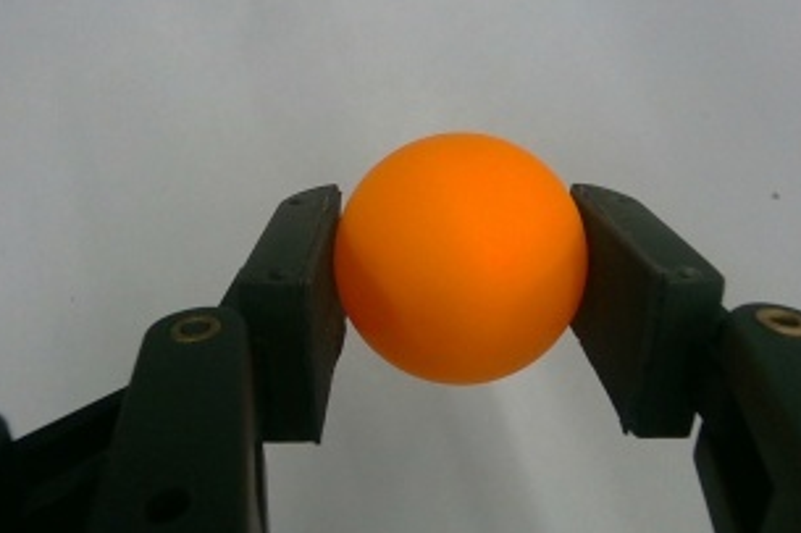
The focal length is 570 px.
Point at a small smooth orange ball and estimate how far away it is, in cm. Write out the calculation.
Position in the image: (458, 248)
Opposite edges: (460, 135), (460, 382)
Size in the image = 382 − 135 = 247 px
Real size ≈ 4.1 cm
Depth = focal length × real size / size in the image = 570 × 4.1 / 247 = 9.5 cm
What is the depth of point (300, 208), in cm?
10.1
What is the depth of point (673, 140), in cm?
18.9
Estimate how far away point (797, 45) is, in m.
0.195
